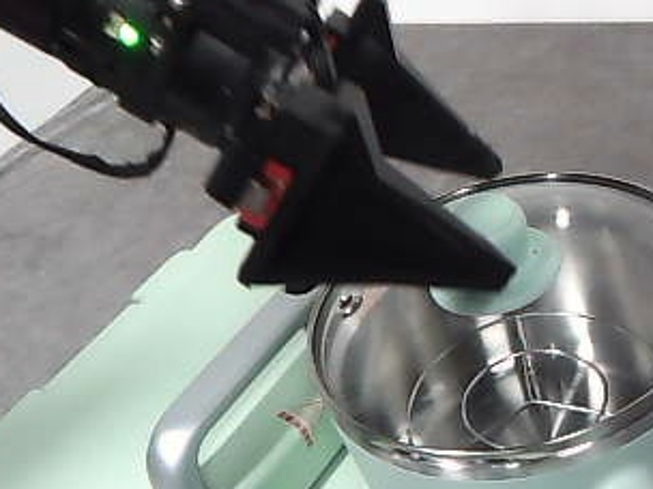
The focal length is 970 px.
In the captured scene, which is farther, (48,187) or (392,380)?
(48,187)

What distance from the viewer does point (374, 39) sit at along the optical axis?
36.0cm

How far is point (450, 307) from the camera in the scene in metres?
0.352

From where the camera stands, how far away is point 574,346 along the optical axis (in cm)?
38.3

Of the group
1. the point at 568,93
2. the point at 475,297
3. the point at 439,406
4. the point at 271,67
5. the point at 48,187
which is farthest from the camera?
the point at 48,187

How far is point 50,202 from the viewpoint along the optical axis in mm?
888

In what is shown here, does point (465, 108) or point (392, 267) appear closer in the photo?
point (392, 267)

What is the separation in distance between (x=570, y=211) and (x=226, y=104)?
0.159 meters

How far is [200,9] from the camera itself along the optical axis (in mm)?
281

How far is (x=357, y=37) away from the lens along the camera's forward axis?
35.7cm

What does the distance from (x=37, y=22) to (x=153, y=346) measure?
0.256 m

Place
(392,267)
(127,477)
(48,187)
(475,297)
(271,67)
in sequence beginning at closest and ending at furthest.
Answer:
(271,67) → (392,267) → (475,297) → (127,477) → (48,187)

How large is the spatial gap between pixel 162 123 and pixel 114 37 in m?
0.029

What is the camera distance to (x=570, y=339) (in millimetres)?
383

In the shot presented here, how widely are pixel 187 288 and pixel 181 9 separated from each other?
28.6 cm

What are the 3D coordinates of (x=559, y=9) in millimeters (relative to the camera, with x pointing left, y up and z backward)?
(-196, 197, -835)

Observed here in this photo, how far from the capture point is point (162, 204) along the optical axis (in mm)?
818

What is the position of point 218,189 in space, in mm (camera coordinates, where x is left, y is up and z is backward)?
(32, 16, -290)

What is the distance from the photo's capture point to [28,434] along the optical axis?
49.1 cm

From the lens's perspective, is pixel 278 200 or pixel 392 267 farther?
pixel 392 267

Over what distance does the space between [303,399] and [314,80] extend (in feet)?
0.629

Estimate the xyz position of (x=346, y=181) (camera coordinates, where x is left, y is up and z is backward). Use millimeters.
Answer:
(-6, 19, -286)

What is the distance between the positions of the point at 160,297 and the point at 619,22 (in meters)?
0.467
